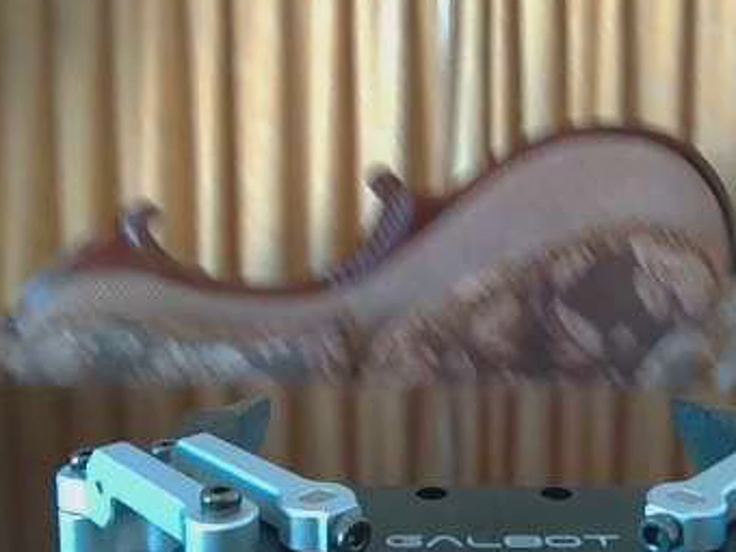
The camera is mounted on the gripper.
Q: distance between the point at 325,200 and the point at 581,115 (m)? The point at 581,115 lies at a distance from the point at 325,200 of about 0.787 meters.
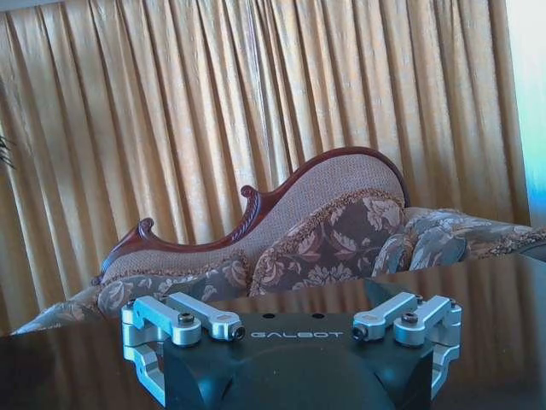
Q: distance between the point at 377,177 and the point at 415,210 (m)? The point at 415,210 lies at a distance from the point at 377,177 of about 0.239 meters.
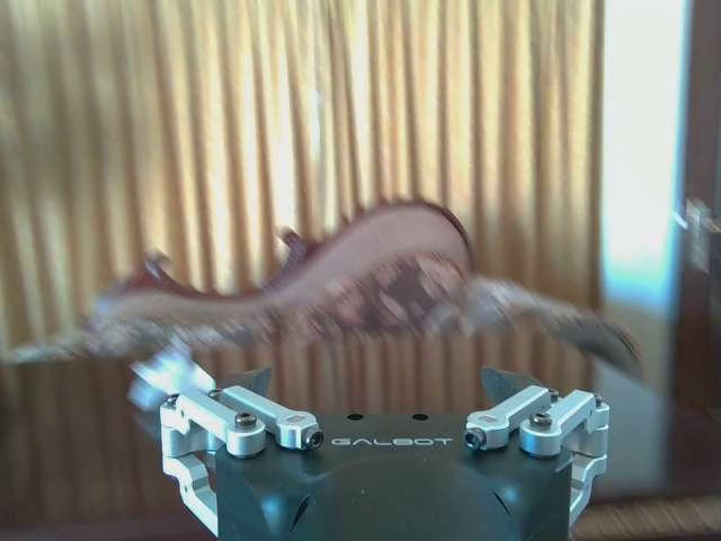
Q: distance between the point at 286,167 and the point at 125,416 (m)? The point at 125,416 lies at a distance from the point at 286,167 of about 2.017 meters.
